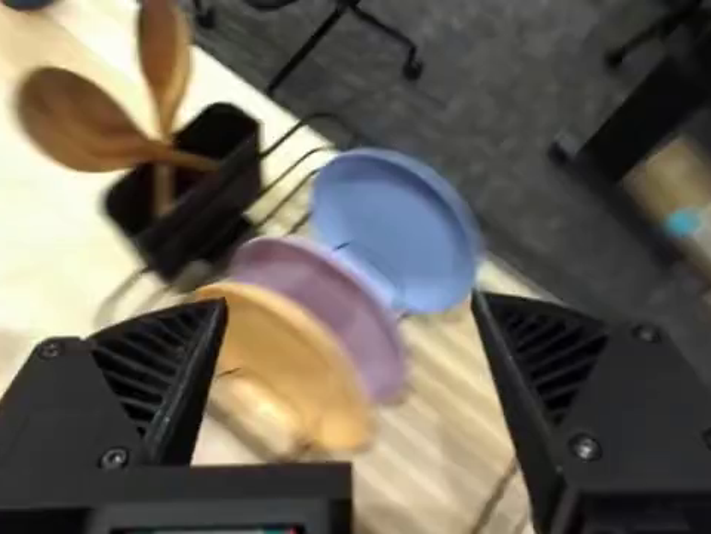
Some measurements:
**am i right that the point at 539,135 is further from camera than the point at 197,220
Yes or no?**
yes

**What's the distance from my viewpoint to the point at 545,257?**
1.672 metres

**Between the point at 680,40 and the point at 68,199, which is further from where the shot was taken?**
the point at 680,40

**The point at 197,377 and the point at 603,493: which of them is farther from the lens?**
the point at 197,377

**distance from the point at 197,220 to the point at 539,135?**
1.645 metres

